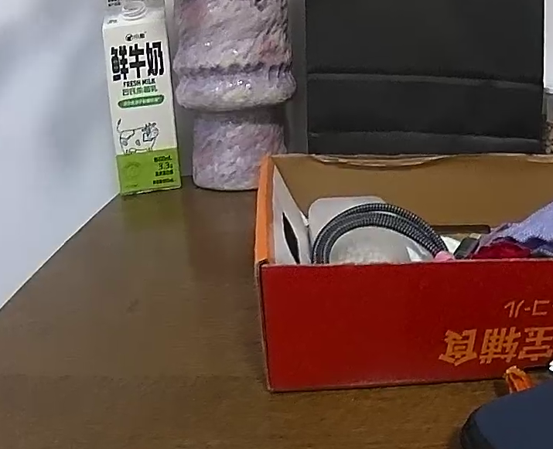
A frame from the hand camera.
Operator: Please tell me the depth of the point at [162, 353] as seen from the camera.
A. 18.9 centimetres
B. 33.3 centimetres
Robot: B. 33.3 centimetres
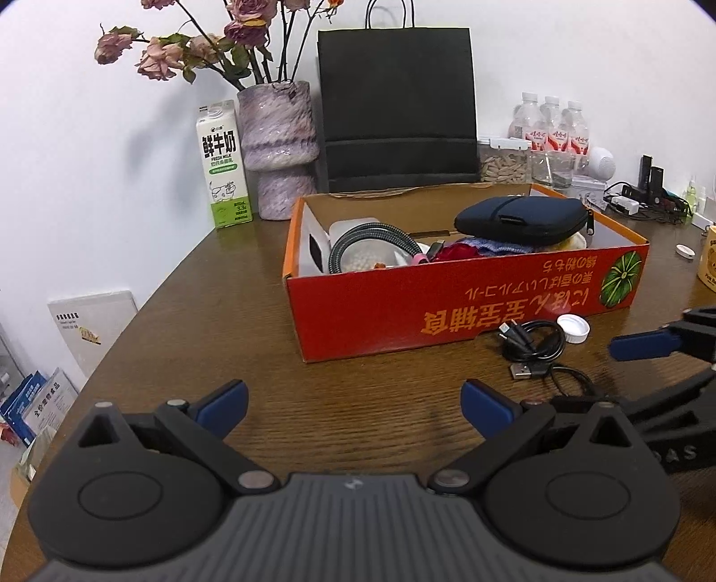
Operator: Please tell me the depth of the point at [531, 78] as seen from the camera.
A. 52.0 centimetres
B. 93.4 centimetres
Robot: A. 52.0 centimetres
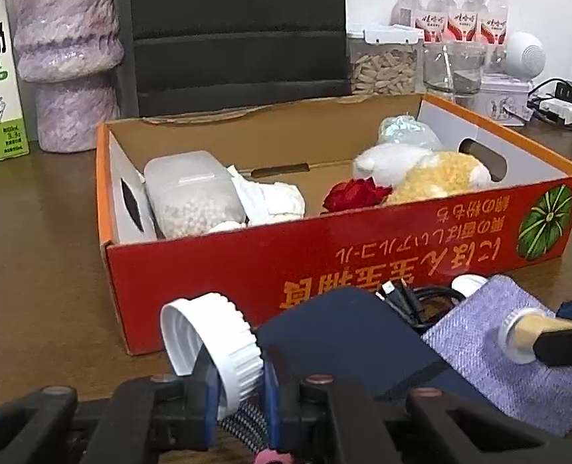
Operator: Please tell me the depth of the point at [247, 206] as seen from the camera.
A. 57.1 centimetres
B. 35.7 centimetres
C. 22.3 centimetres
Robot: B. 35.7 centimetres
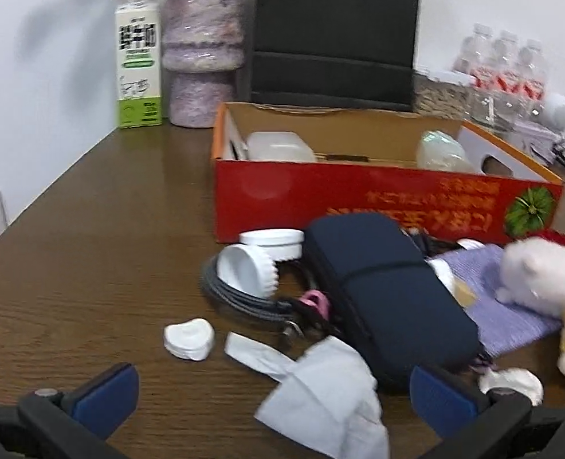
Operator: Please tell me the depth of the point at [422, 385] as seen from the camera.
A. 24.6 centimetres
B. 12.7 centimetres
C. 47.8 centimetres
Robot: B. 12.7 centimetres
